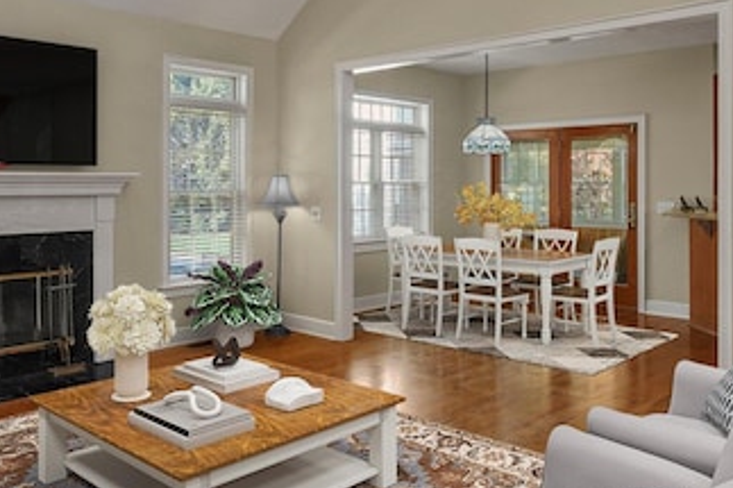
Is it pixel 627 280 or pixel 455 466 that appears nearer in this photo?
pixel 455 466

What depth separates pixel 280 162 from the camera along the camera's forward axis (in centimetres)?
664

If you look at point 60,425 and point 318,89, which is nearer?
point 60,425

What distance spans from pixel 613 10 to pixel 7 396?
15.3 feet

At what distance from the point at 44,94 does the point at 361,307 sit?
169 inches

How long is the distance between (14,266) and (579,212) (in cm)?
646

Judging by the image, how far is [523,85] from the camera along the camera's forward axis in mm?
8824

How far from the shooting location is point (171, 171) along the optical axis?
19.0 feet

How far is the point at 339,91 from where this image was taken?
6070mm

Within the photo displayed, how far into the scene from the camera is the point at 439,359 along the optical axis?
570cm

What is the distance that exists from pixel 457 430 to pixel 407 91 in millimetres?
5276

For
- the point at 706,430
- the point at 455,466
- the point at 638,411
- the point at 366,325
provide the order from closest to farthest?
the point at 706,430
the point at 455,466
the point at 638,411
the point at 366,325

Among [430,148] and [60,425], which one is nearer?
[60,425]

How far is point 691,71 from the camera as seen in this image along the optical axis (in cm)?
763

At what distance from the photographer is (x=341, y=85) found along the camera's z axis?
19.9 feet

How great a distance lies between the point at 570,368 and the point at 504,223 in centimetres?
179

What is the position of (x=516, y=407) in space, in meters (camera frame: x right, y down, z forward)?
(0.92, 1.00, 4.50)

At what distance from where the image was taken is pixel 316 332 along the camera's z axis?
6.45 m

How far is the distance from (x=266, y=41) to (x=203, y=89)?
2.77 feet

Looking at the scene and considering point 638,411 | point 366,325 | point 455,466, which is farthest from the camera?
point 366,325

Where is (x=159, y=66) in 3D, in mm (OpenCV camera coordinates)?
(-1735, -1486, 5551)

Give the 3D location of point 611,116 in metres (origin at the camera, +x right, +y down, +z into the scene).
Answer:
(2.81, -1.50, 8.17)

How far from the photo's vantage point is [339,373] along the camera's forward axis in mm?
5183
